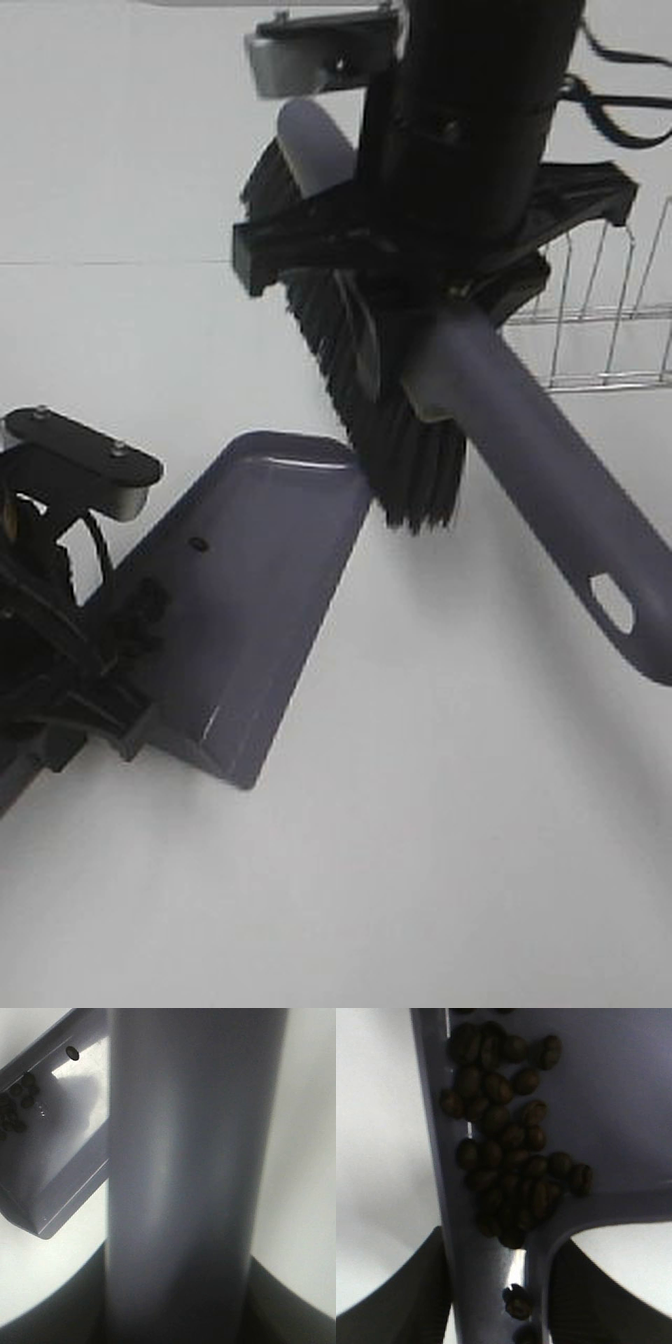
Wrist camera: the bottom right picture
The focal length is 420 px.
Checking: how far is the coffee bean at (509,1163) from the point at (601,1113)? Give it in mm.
30 mm
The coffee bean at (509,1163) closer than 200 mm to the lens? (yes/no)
yes
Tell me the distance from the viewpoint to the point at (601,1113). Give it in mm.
123 mm
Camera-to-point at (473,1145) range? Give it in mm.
120 mm
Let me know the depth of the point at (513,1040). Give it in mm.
112 mm
